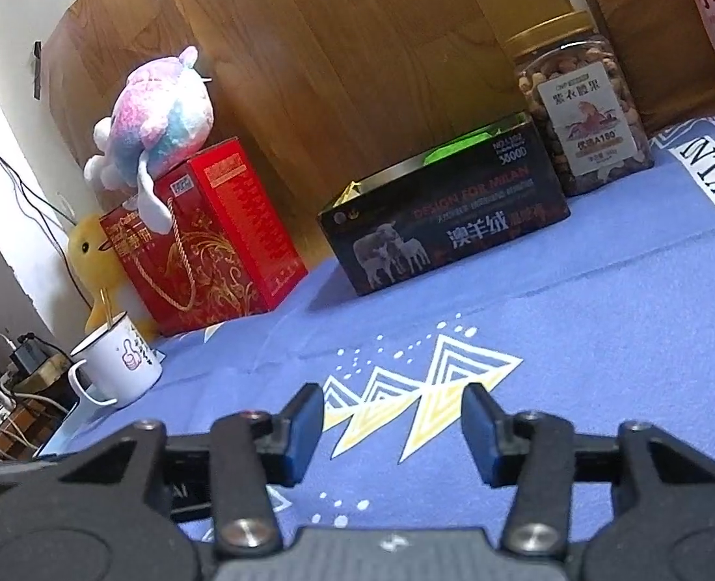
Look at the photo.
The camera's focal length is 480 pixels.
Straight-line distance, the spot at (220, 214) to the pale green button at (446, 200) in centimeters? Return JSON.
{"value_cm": null}
Is the spot at (374, 444) farther from the camera than the red box, or is it the other way around? Return JSON.
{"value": "red box"}
I need the depth offset of the spot at (107, 9) relative to the black box at (443, 233), please. Give it in centimeters. Return JSON.
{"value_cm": 16.0}
